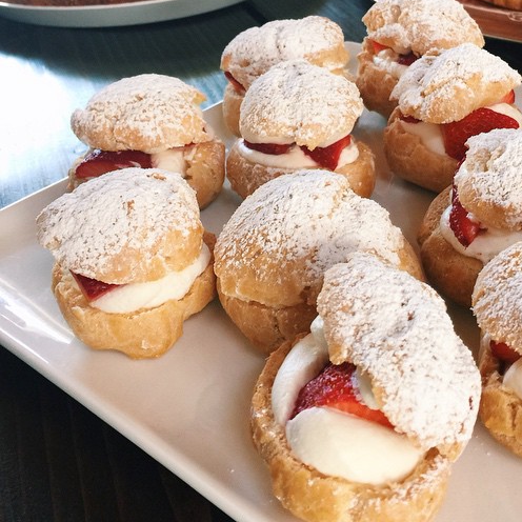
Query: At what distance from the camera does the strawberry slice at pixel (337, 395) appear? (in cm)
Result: 32.0 cm.
